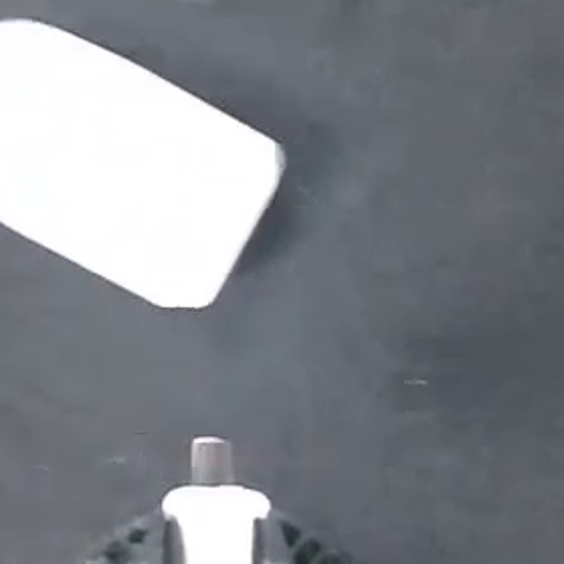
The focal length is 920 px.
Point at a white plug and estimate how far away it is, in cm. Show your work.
Location: (69, 142)
Edge pixels: (37, 240), (133, 62)
Size in pixels = sqrt((133 - 37)^2 + (240 - 62)^2) = 202 px
True size: about 3.4 cm
Distance from the camera = focal length * true size / size in pixels = 920 * 3.4 / 202 = 15.5 cm
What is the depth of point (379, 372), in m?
0.183
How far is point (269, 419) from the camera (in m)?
0.189
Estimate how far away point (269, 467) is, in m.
0.194
